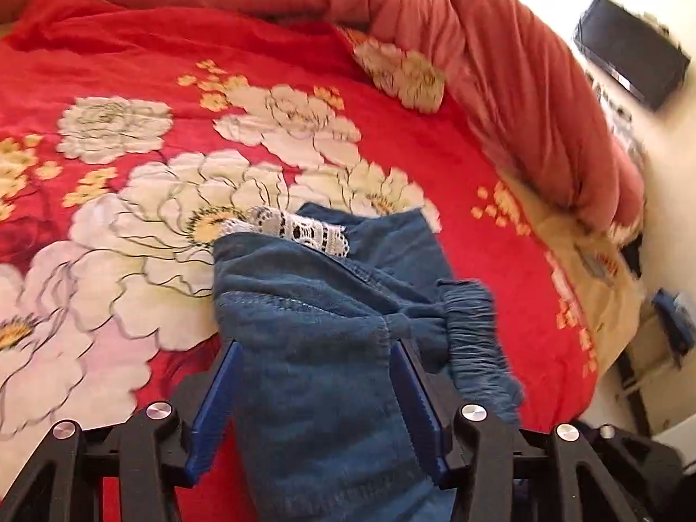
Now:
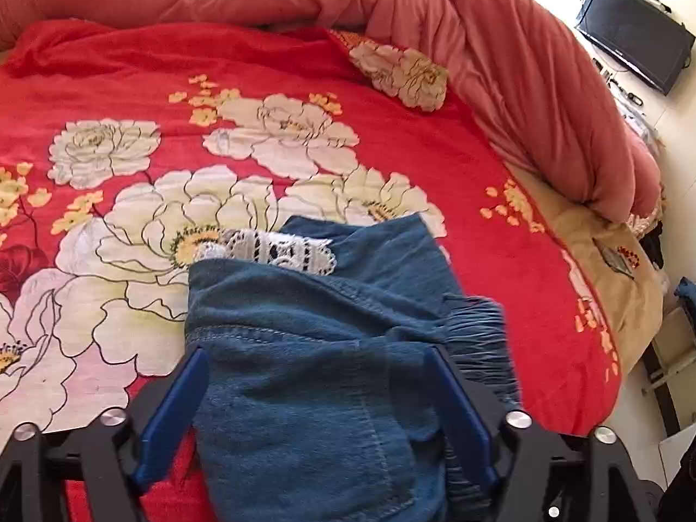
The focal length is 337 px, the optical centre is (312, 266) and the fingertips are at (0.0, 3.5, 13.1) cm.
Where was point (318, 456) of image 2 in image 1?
[350, 427]
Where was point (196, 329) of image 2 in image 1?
[225, 293]
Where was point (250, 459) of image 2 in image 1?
[284, 429]
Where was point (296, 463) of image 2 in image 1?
[328, 431]
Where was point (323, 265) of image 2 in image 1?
[339, 249]
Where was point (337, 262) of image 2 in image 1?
[350, 248]
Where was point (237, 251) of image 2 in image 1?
[265, 227]
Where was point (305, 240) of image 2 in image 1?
[322, 224]
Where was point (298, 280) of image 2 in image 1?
[321, 259]
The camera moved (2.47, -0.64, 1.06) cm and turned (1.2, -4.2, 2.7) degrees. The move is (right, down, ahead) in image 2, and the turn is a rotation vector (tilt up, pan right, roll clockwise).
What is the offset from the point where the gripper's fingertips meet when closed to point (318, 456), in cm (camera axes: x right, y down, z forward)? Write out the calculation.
Same point in image 1: (350, 427)
Lens distortion: noticeable, but triangulation still works here
Corrected for the turn = (350, 427) rotated by (-1.2, 4.2, -2.7) degrees = (384, 435)
Parallax in x = 384 - 318 = 66 px
Pixels from centre = 384 - 312 = 72 px
Depth = (focal length * move right - pixels from centre * move ahead) / parallax = (337 * 2.47 - 72 * 1.06) / 66 = (832.39 - 76.32) / 66 = 756.07 / 66 = 11.5 cm
Right of the camera ~ 0.2 cm
Down from the camera ~ 7.4 cm
From the fingertips = (right, down, depth) - fingertips = (0.2, 7.4, 11.5) - (0.0, 3.5, 13.1) = (0.2, 3.9, -1.6) cm
Between the fingers? no
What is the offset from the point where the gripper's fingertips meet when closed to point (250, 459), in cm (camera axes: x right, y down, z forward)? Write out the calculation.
Same point in image 1: (284, 429)
Lens distortion: too large to triangulate
Depth by eye ~ 11.4 cm
Right of the camera ~ -2.4 cm
Down from the camera ~ 7.5 cm
From the fingertips = (right, down, depth) - fingertips = (-2.4, 7.5, 11.4) - (0.0, 3.5, 13.1) = (-2.4, 4.0, -1.7) cm
Between the fingers? no
